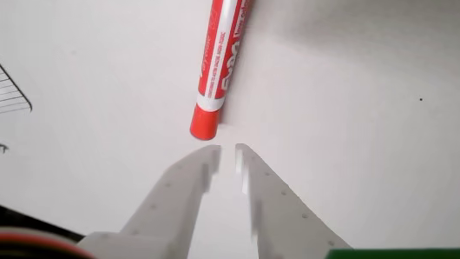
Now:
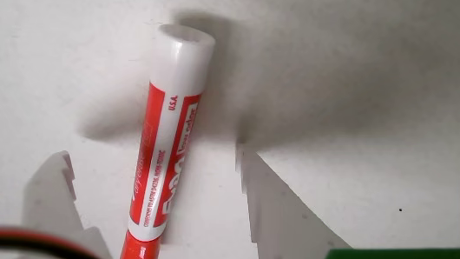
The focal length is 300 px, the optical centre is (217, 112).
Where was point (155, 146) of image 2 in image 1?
[218, 28]
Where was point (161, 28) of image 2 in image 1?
out of view
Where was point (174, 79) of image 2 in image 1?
out of view
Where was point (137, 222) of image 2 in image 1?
[203, 95]
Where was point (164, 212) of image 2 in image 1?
[223, 88]
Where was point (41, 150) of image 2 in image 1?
[135, 41]
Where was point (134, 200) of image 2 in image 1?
[201, 76]
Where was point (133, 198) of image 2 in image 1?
[201, 75]
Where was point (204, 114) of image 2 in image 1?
[256, 8]
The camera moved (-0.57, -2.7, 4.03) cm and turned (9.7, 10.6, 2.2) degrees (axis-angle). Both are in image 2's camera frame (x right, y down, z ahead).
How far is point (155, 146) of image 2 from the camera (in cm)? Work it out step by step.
In image 1: (218, 28)
Lens distortion: small
Corrected for the turn = (218, 28) rotated by (-9.7, -10.6, -2.2) degrees = (160, 81)
Shift in y = 81 - 146 = -65 px
Pixels from centre = 81 - 112 = -31 px
Depth = (focal length * move down - pixels from centre * move ahead) / shift = (300 * (-2.7) - (-31) * 4.03) / (-65) = (-810 - (-124.93)) / (-65) = -685.07 / (-65) = 10.5 cm
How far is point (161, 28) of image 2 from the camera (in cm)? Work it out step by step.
In image 1: out of view, so can't triangulate
Estimated depth ~ 9.6 cm
